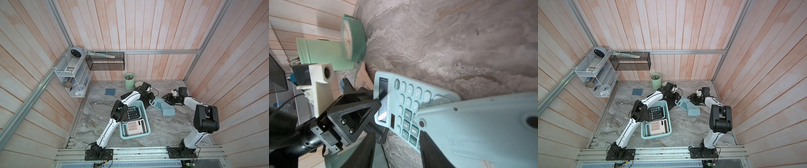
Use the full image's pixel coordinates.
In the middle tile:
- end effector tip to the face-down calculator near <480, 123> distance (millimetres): 80
